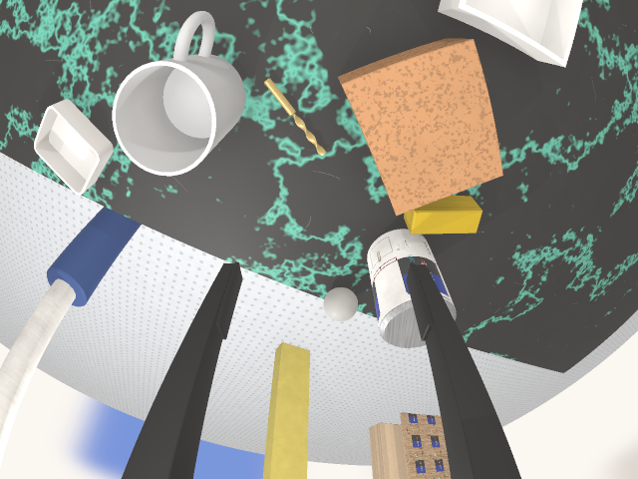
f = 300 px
the box at 427,121 distance from the can at 393,285: 0.144 meters.
the surface at 90,162 distance to camera: 0.269 meters.
camera range to the ball at 340,304: 0.347 meters.
camera-to-box at 427,121 distance: 0.203 meters.
point-to-point distance the mug at 177,106–the tray at 71,148: 0.157 meters.
